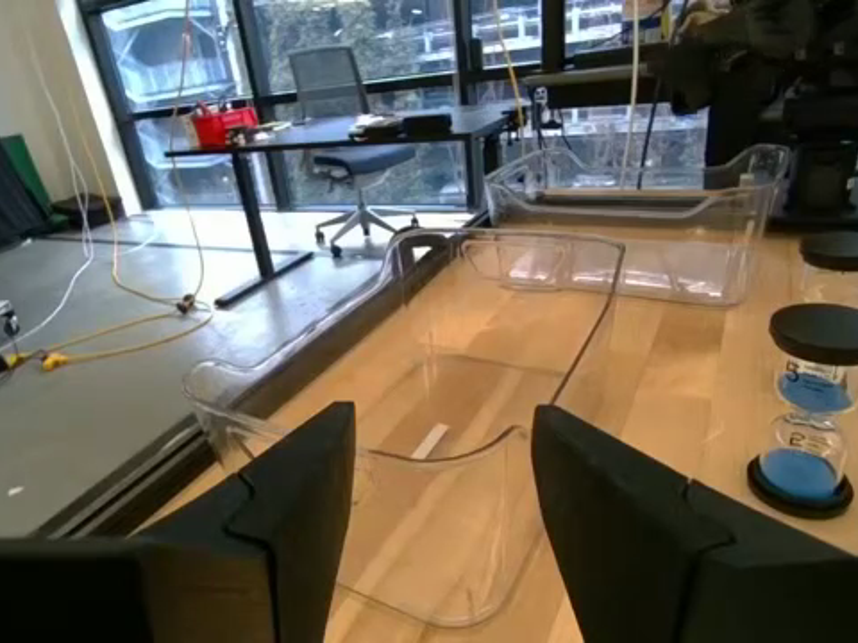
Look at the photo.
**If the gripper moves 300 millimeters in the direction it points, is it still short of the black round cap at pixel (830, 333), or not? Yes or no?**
no

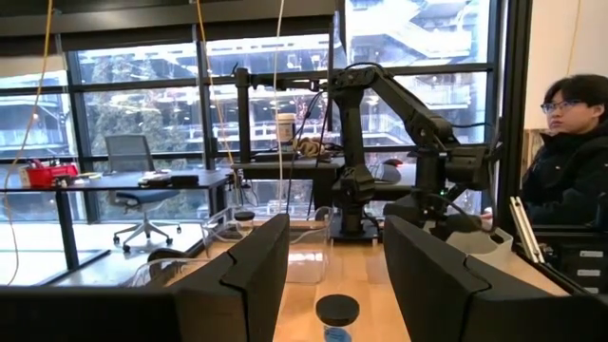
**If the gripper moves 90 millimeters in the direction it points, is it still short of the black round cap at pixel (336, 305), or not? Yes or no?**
yes

